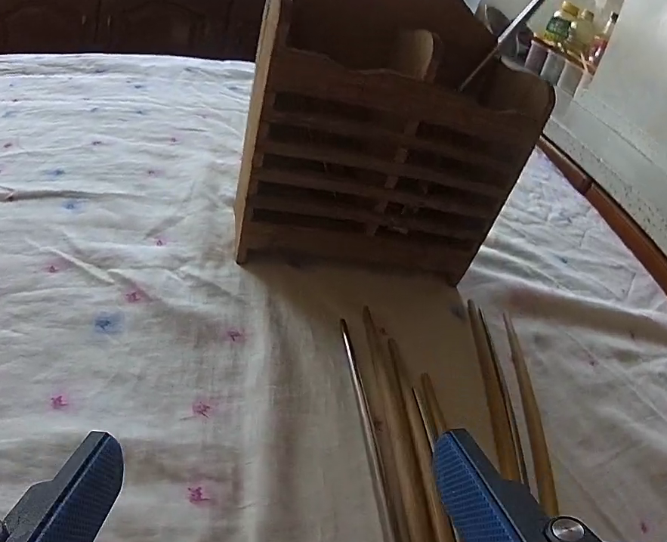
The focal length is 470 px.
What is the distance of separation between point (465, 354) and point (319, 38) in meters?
0.18

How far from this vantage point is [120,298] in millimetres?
199

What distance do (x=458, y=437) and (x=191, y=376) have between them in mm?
116

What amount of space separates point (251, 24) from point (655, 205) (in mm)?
1067

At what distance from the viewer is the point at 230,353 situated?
0.642 feet

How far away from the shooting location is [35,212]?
22.5 centimetres

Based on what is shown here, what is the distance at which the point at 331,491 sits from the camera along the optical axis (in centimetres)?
16.0

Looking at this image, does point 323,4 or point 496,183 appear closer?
point 323,4

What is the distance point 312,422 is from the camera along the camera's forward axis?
181 mm

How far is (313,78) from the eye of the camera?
0.615 ft

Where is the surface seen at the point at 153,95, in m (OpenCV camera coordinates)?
(-0.159, -0.164, 0.385)

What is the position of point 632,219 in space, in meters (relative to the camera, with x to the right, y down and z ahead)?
(0.363, -0.068, 0.477)

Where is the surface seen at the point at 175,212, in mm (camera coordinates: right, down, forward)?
(-92, -36, 261)

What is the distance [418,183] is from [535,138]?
0.228 feet

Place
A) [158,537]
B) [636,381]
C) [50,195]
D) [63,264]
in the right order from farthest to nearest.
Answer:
[636,381]
[50,195]
[63,264]
[158,537]

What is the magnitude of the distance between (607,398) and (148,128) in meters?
0.38

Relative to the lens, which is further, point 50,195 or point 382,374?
point 50,195

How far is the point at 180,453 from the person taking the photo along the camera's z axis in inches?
6.01

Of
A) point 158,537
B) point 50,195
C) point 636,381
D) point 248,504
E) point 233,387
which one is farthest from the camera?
point 636,381

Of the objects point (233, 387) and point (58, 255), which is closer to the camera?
point (233, 387)

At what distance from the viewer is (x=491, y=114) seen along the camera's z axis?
21.2 centimetres

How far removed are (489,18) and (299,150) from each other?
0.15 meters

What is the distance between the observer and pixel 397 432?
0.616 feet
